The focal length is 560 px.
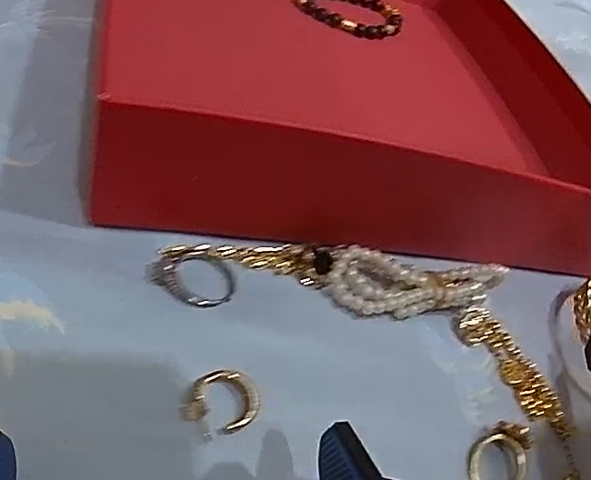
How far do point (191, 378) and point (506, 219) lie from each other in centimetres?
12.9

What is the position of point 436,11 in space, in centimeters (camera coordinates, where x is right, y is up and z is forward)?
(11.3, 17.0, 39.0)

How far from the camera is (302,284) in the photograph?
0.18 metres

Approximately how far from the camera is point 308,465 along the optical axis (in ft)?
0.47

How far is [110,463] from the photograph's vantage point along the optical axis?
12.5 centimetres

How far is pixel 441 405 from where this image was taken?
6.82 inches

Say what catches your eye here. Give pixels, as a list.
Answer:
- gold ring (499, 464)

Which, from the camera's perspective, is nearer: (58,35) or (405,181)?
(405,181)

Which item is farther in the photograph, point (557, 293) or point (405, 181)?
point (557, 293)

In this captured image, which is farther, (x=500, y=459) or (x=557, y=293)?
(x=557, y=293)

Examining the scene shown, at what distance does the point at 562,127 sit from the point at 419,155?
16.6cm

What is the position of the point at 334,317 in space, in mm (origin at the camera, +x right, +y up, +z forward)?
(13, -25, 179)

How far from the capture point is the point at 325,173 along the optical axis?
0.17 meters

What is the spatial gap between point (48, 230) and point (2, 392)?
5.6 cm

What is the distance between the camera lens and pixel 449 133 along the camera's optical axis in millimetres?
279

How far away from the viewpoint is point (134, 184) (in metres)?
0.16

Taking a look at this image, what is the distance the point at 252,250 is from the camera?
0.18 meters

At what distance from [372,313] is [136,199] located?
0.278ft
